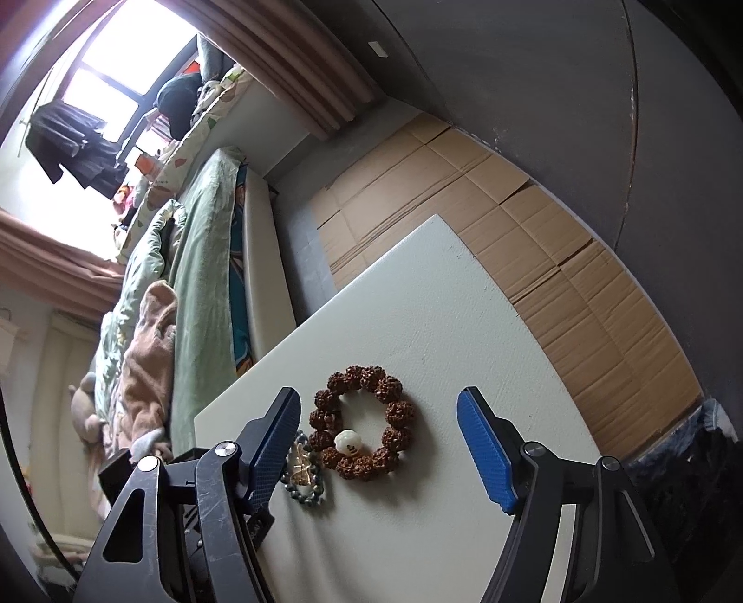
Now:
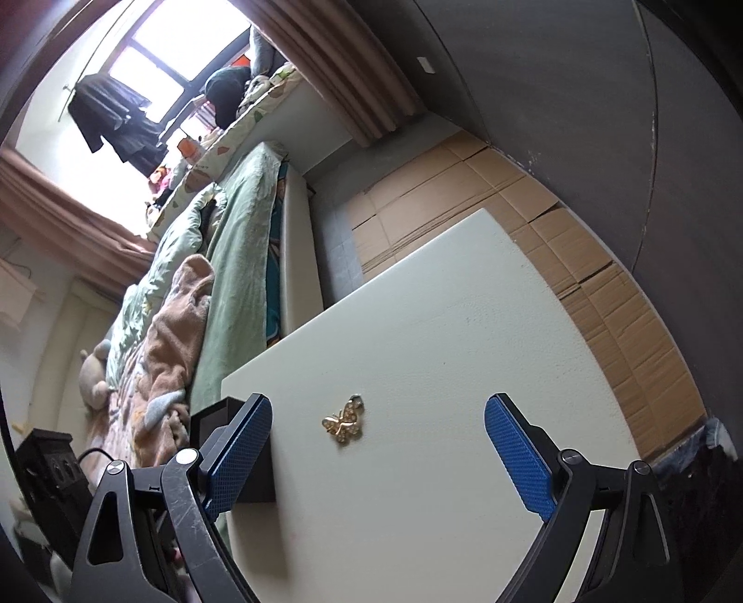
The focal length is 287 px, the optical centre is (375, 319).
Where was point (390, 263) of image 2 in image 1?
[358, 261]
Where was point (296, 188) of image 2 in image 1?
[256, 192]
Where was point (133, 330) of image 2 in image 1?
[113, 361]
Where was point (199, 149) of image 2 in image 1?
[157, 164]
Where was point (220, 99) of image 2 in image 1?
[172, 110]
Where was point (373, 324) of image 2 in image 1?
[324, 364]
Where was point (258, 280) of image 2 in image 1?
[221, 301]
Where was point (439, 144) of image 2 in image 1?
[399, 130]
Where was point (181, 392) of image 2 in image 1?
[161, 430]
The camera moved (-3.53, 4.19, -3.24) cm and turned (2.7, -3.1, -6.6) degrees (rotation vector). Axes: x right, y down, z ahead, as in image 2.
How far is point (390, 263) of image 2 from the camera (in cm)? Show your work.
Same point in image 1: (358, 261)
Lens distortion: small
Without the rotation = (358, 261) rotated by (-2.7, 3.1, 6.6) degrees = (380, 274)
Disparity in y = 274 - 263 = 11 px
Pixels from centre = 274 - 319 = -45 px
Depth = (focal length * move down - pixels from centre * move ahead) / disparity = (287 * 4.19 - (-45) * (-3.24)) / 11 = (1202.53 - 145.8) / 11 = 1056.73 / 11 = 96.1 cm
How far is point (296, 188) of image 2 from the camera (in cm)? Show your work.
Same point in image 1: (256, 192)
Lens distortion: too large to triangulate
Estimated depth: about 125.4 cm
